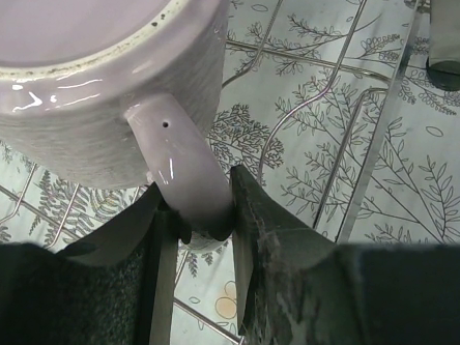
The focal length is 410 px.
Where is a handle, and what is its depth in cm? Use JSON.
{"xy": [182, 165], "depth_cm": 10.5}
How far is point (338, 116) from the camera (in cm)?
21.7
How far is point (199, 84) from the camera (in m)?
0.125
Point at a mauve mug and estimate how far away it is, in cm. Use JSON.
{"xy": [58, 8], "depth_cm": 11.3}
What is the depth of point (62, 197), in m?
0.287
